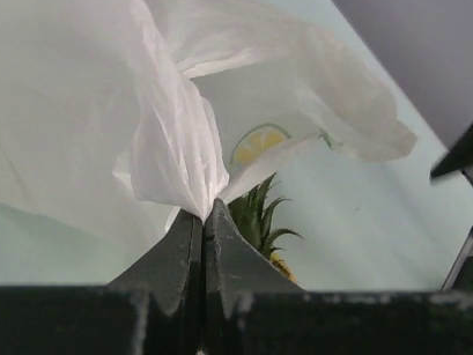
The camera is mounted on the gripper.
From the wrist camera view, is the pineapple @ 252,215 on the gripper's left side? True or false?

False

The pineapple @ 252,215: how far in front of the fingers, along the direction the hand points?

The pineapple @ 252,215 is 0.141 metres ahead.

